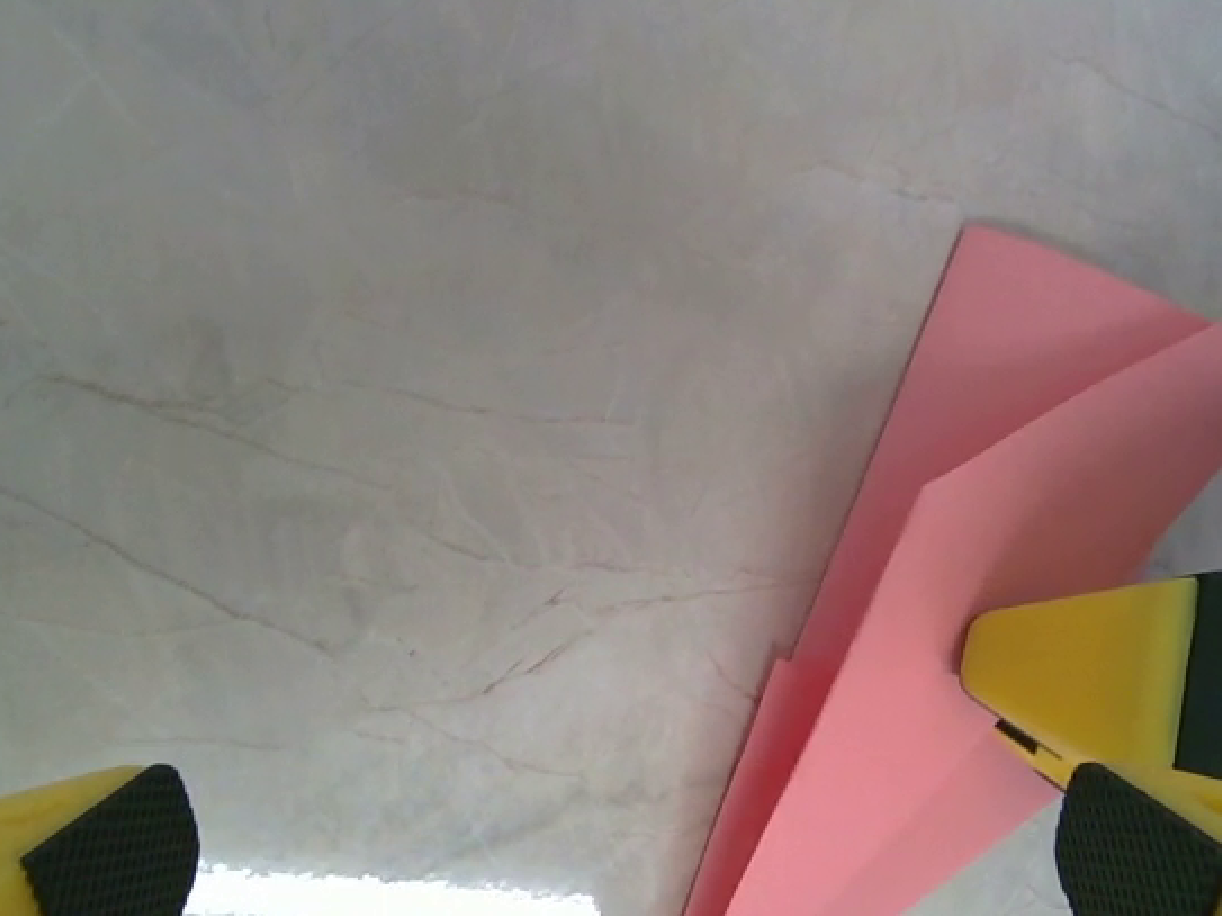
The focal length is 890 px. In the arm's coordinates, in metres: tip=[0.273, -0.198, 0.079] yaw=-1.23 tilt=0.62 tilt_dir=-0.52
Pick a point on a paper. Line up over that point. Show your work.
Paper: pixel (1070, 406)
Spot straight below the gripper: (443, 669)
Error right in the image ≈ 0.133 m
Error up in the image ≈ 0.043 m
Image right, in the arm's axes = (cos(yaw), sin(yaw)) = (cos(-1.23), sin(-1.23)) = (0.334, -0.942)
Image up, in the arm's axes = (-sin(yaw), cos(yaw)) = (0.942, 0.334)
Move = error right × image right + error up × image up = 0.133 × (0.334, -0.942) + 0.043 × (0.942, 0.334) = (0.085, -0.111) m
Goal = tip + move = (0.273, -0.198) + (0.085, -0.111) = (0.358, -0.309) m
Distance to move = √(0.085² + (-0.111)²) = 0.140 m
Lined up already (within 0.02 m)? 0.140 ≥ 0.02, so no
